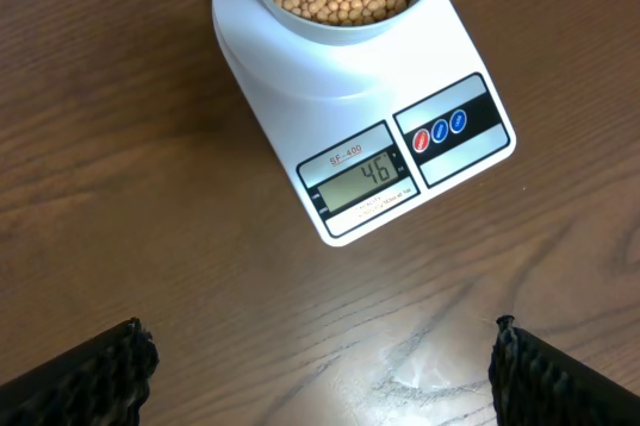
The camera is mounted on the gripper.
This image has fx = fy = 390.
**Question:** Teleop check — nudging the hand 0.078 meters forward, would it still be short of the display near (374, 171)?
**Answer:** yep

**Question:** What lateral offset do the fingertips have to make up to be aligned with the white digital scale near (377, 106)? [m]
**Answer:** Taken left-right from the claw, the white digital scale is located 0.034 meters right.

**Question:** side-to-side offset of the display near (374, 171) from fingertips
[m]
**Answer:** With respect to the gripper tips, the lateral displacement of the display near (374, 171) is 0.033 meters right.

